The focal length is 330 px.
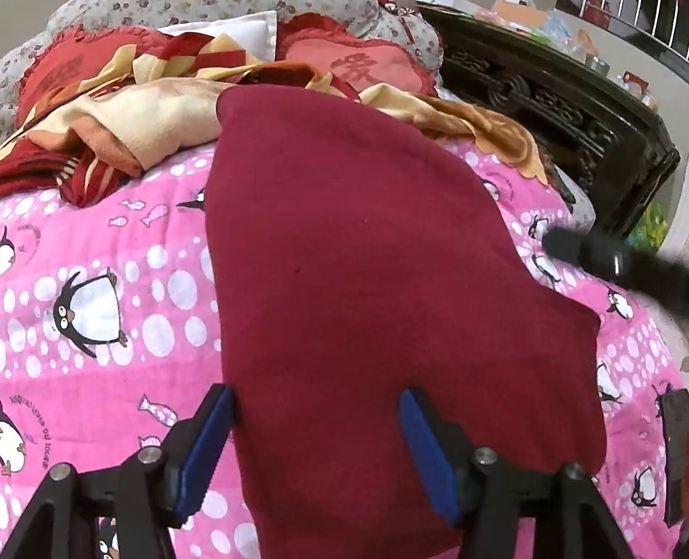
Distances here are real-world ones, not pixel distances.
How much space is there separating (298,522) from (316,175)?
5.80 inches

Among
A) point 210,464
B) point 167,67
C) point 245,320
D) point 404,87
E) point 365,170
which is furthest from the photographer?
point 404,87

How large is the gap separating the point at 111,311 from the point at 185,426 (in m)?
0.117

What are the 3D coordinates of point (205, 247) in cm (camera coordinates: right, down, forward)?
(-7.6, -1.9, 16.8)

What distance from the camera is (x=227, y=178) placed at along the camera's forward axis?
148 mm

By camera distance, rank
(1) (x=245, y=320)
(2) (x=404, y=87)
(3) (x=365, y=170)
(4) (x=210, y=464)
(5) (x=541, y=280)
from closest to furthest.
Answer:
1. (4) (x=210, y=464)
2. (1) (x=245, y=320)
3. (3) (x=365, y=170)
4. (5) (x=541, y=280)
5. (2) (x=404, y=87)

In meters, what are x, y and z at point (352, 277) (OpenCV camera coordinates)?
(0.003, -0.001, 0.126)

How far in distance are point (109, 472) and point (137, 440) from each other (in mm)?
97

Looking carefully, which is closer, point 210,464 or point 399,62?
point 210,464

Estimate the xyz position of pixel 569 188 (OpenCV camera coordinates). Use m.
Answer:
(0.517, -0.216, 0.594)

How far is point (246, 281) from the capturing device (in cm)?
12.8

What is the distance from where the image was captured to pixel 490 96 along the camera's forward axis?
90.4 centimetres

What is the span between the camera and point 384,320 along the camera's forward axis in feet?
0.403

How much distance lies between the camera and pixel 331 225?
13.4 centimetres

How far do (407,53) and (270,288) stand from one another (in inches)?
33.59

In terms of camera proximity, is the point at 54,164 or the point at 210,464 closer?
the point at 210,464

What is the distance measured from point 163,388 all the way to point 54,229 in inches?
5.93

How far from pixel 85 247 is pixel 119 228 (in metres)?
0.026

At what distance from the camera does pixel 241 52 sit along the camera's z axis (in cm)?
35.3

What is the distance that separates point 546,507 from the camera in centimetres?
5.5

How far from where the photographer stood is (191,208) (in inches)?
7.31

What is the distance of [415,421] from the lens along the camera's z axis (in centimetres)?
9.3

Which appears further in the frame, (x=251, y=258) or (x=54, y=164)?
(x=54, y=164)
